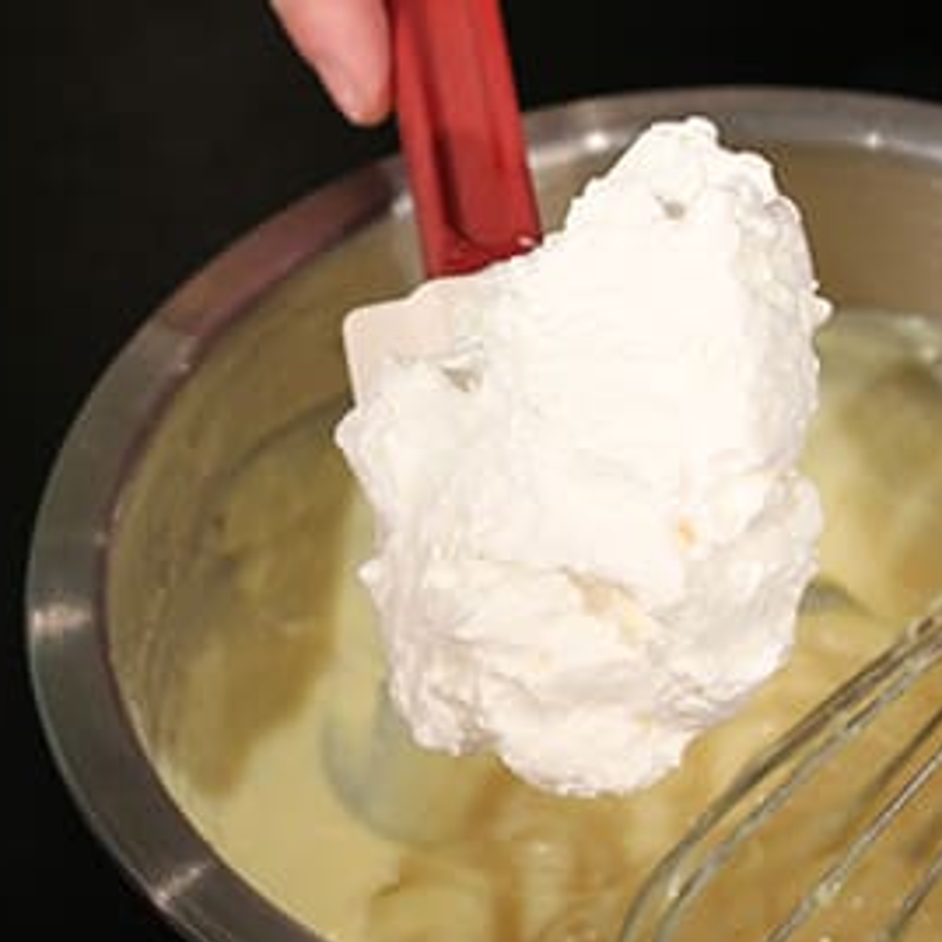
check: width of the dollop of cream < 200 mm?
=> Yep.
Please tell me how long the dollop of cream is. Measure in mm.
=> That's around 105 mm.
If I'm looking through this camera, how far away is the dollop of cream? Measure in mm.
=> I'd estimate 562 mm.
